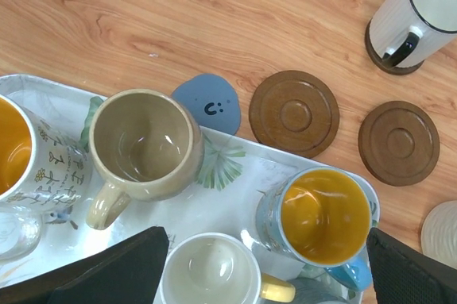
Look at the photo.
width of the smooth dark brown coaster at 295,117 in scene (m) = 0.108
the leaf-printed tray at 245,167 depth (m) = 0.395
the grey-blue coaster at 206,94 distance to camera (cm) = 39.6
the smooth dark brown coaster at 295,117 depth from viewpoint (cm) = 41.1
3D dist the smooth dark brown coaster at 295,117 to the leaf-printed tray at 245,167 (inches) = 3.4
